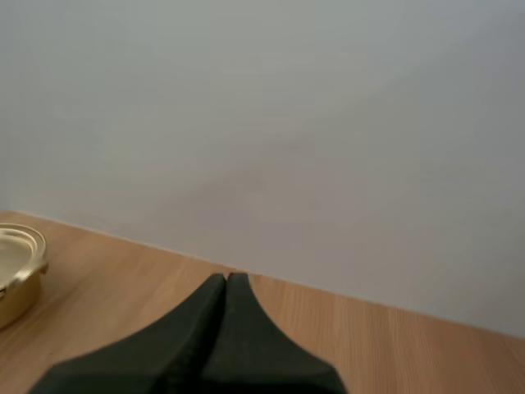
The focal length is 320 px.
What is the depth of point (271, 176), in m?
0.46
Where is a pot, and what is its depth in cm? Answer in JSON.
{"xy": [12, 300], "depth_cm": 37.8}
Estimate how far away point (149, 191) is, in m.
0.53
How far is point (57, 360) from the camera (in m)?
0.36
